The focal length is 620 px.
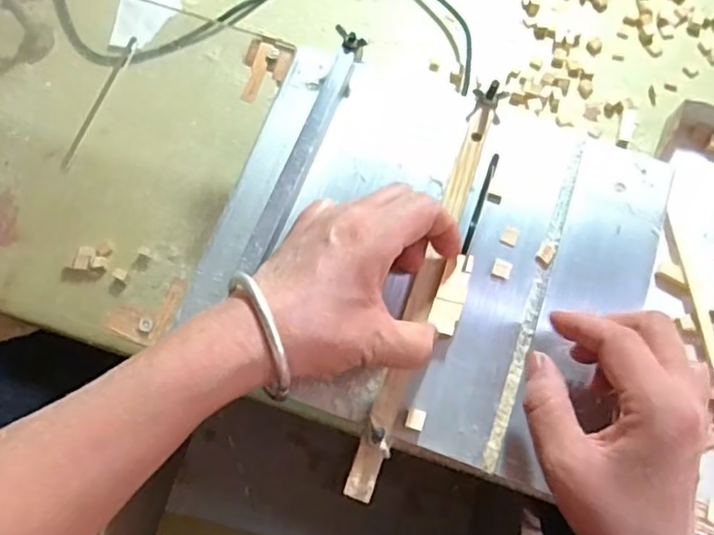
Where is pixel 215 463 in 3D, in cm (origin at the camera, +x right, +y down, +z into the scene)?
(-16.2, 22.4, 71.1)

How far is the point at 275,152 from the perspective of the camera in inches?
15.96

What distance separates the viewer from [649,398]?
11.18 inches

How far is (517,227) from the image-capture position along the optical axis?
0.393 metres

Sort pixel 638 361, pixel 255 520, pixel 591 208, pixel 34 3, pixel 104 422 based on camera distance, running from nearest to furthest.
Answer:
1. pixel 104 422
2. pixel 638 361
3. pixel 591 208
4. pixel 34 3
5. pixel 255 520

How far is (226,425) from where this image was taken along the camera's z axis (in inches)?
29.02

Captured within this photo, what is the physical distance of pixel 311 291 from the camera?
11.81 inches

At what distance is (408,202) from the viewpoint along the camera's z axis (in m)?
0.334

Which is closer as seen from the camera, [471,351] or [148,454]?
[148,454]

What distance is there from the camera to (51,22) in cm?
52.8

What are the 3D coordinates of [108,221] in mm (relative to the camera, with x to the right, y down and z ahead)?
(-189, -35, 474)

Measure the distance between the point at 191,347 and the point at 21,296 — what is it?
25.0 cm

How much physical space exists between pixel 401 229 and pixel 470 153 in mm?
109

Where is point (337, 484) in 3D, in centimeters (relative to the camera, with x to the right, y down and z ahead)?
(-2.2, 24.6, 70.7)

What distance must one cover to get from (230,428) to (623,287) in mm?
506

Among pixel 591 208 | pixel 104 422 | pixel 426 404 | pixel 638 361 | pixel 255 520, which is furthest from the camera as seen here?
pixel 255 520

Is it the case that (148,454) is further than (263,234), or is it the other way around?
(263,234)

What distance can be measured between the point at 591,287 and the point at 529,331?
4.8 cm

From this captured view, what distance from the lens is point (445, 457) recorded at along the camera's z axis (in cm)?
35.3

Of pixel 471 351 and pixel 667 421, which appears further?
pixel 471 351

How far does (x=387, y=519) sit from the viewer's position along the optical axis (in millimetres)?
691

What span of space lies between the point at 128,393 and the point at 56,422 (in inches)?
1.22

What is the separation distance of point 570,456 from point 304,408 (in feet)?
0.477
